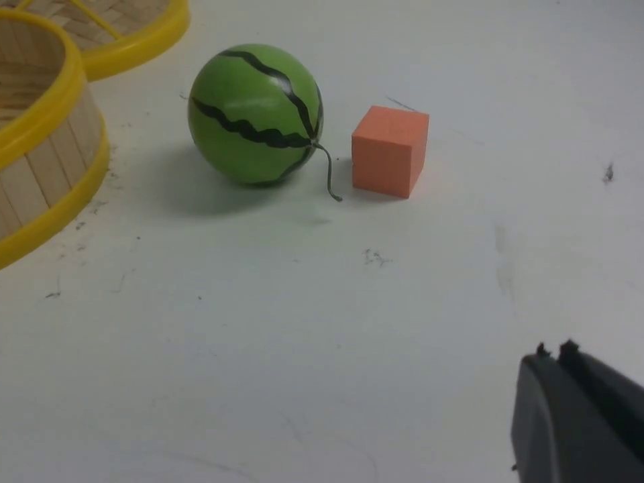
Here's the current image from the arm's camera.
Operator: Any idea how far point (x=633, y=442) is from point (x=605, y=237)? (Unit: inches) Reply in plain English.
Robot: Estimated: 10.8 inches.
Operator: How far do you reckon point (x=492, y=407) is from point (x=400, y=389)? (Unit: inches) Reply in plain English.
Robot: Around 1.6 inches, point to point.
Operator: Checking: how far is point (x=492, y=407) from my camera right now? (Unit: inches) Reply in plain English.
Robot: Estimated at 10.3 inches.
